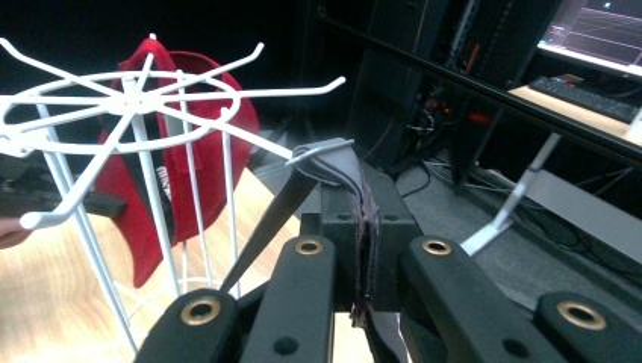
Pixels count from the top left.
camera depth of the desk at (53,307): 0.462 m
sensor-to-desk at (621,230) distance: 1.247 m
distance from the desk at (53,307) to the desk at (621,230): 1.715 m
